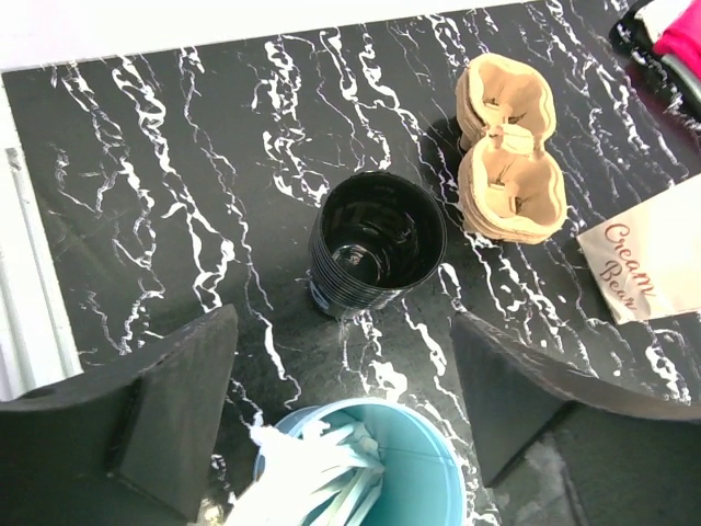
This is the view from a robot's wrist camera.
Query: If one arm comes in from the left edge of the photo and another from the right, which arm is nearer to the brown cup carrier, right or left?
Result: Right.
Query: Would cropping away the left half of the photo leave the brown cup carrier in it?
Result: Yes.
